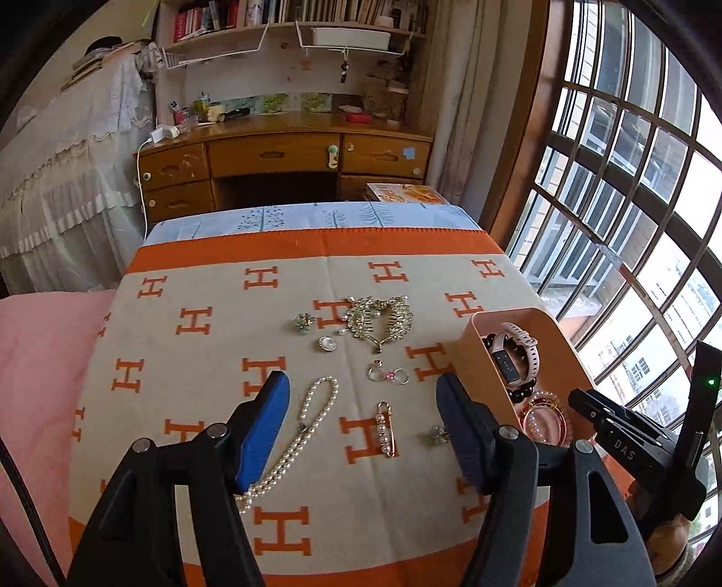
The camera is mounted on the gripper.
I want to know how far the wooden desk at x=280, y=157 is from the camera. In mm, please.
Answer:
868 millimeters
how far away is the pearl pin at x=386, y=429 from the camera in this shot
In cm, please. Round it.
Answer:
23 centimeters
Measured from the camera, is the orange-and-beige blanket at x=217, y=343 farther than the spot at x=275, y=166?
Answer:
Nope
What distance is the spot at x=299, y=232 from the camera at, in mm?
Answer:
433 millimeters
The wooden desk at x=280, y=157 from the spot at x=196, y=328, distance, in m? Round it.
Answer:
0.81 meters
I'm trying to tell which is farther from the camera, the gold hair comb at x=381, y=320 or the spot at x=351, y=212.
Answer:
The spot at x=351, y=212
